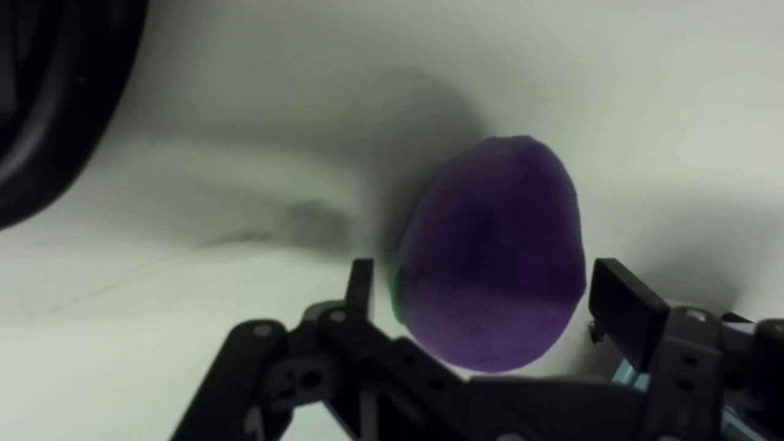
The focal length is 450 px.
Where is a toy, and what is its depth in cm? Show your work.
Location: (489, 324)
Edges: (415, 215), (582, 296)
Size in pixels = sqrt((582 - 415)^2 + (296 - 215)^2) = 186 px
Actual size ≈ 5.7 cm
Depth = focal length * actual size / size in pixels = 450 * 5.7 / 186 = 13.8 cm
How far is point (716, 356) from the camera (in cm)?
9.5
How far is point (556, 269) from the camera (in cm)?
12.9
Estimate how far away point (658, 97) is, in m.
0.214
